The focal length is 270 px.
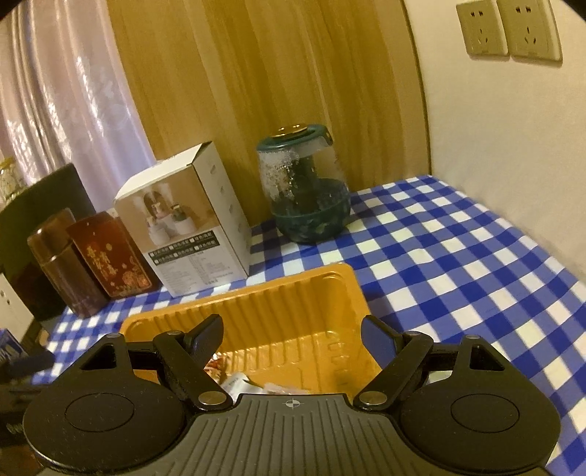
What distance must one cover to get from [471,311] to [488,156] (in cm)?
26.2

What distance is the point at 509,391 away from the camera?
47 mm

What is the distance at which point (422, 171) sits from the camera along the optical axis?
0.52 metres

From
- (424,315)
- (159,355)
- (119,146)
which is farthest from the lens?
(119,146)

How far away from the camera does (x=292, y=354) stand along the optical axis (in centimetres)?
27.1

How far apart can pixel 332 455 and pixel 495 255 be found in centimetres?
36.3

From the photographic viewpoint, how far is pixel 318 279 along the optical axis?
0.858ft

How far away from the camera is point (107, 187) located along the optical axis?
3.868ft

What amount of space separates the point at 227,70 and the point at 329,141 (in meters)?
0.21

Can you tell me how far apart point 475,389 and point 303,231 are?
1.151 feet

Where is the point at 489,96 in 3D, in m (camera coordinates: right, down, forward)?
(0.286, -0.229, 0.272)

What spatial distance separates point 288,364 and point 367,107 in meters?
0.43

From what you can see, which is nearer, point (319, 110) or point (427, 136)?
point (319, 110)

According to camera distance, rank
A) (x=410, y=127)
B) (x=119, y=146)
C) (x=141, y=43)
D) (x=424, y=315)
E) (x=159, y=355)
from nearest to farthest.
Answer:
1. (x=159, y=355)
2. (x=424, y=315)
3. (x=141, y=43)
4. (x=410, y=127)
5. (x=119, y=146)

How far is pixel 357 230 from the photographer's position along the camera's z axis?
0.42m

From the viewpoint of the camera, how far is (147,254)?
14.11 inches

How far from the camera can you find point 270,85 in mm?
385

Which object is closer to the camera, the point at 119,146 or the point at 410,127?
the point at 410,127

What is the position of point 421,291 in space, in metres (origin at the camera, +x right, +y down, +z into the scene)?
(0.147, 0.044, 0.288)

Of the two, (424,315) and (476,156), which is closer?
(424,315)

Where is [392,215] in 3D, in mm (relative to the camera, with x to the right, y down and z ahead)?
(164, -62, 426)

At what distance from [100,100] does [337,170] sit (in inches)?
51.94

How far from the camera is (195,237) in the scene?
349 mm
